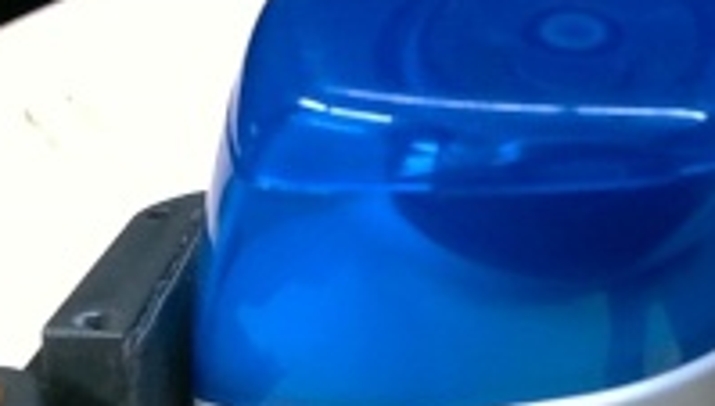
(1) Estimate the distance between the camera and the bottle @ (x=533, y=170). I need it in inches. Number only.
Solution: 2.2
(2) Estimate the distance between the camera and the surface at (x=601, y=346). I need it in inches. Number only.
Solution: 2.5
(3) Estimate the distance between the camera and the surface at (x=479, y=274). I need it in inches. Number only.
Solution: 2.4
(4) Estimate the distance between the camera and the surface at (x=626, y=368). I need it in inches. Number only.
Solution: 2.5
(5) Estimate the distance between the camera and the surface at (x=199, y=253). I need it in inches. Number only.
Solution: 3.3
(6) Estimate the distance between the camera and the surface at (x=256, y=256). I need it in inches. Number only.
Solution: 2.6
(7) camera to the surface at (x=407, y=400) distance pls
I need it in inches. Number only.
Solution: 2.6
